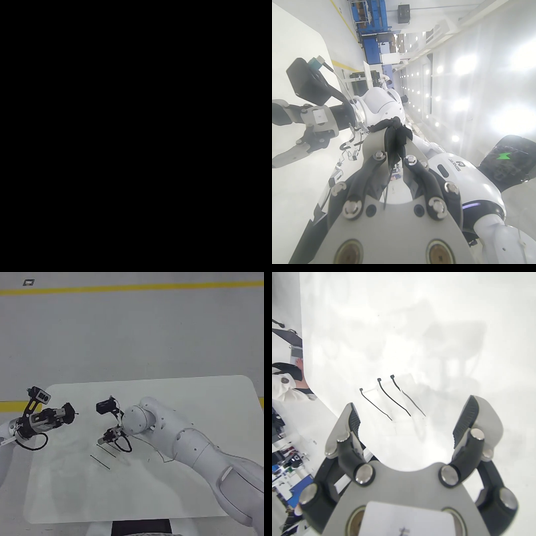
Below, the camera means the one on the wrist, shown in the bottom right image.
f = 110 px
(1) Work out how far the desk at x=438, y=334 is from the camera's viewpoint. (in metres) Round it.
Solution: 0.14 m
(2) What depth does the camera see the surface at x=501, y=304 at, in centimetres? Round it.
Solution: 10 cm
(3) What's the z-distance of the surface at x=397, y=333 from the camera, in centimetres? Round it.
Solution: 16 cm
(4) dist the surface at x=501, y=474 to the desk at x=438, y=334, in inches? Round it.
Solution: 9 in
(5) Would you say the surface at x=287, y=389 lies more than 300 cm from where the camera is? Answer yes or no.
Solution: No
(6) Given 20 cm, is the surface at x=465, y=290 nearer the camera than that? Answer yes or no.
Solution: Yes
